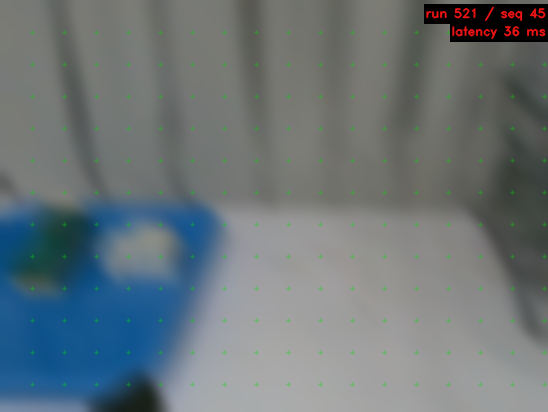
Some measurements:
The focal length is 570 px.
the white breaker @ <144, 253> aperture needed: 8.5 cm
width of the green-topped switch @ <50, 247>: 5.4 cm
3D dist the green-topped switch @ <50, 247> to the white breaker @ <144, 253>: 10.7 cm
